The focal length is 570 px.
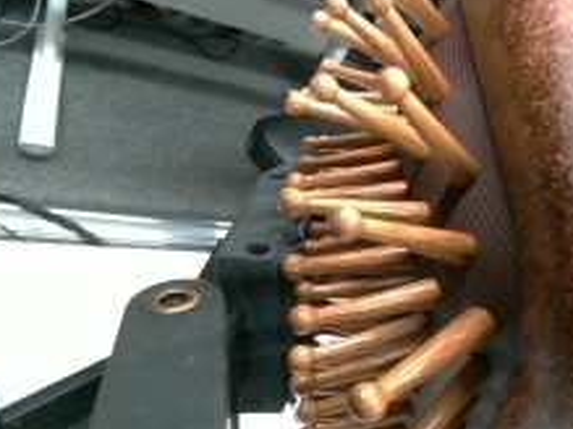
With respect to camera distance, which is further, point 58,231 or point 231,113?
point 231,113

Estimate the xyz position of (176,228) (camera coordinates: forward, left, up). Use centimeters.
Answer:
(138.5, 24.5, -3.3)

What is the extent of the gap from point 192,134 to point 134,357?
5.315 feet

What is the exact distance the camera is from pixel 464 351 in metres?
0.068

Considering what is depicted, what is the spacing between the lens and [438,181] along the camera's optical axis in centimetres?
8.0

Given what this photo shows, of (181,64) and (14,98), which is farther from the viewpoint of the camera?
(181,64)

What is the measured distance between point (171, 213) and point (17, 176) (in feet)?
1.056

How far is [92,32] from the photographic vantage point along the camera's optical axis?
1.827 metres

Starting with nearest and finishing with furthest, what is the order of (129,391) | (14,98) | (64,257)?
(129,391) → (64,257) → (14,98)

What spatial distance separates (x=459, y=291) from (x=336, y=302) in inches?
0.72

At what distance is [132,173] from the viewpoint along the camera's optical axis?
1.461 m

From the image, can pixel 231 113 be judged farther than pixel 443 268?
Yes

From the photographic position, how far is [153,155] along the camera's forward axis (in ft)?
5.048

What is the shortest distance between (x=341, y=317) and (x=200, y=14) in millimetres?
1661

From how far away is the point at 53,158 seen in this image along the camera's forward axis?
140.8 centimetres

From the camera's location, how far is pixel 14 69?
61.97 inches

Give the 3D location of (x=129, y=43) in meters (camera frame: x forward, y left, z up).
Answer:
(1.860, 0.471, 0.529)

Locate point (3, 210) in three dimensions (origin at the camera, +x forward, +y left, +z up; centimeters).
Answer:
(126.9, 55.9, 0.8)

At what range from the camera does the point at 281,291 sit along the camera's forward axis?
8.7 centimetres

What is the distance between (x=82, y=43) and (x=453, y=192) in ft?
6.118

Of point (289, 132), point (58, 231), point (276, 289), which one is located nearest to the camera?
point (276, 289)

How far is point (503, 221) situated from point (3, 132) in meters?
1.509

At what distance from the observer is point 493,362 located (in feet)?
0.228
